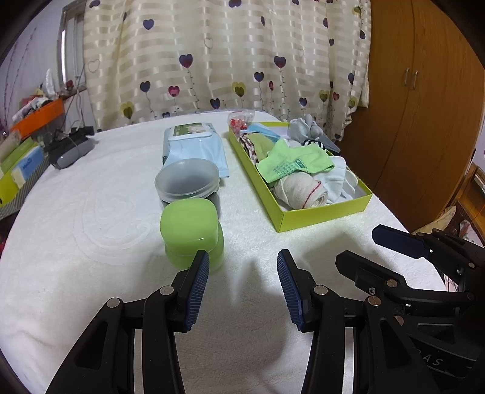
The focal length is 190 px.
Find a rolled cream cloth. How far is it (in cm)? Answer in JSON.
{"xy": [299, 189], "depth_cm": 20.2}
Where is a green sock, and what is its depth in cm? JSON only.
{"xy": [291, 162], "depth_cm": 22.2}
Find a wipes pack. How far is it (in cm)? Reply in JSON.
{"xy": [193, 146], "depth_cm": 23.4}
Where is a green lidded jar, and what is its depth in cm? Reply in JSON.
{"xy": [191, 236], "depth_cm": 13.4}
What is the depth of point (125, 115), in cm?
55.7
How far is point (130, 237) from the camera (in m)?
0.20
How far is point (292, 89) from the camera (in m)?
0.77
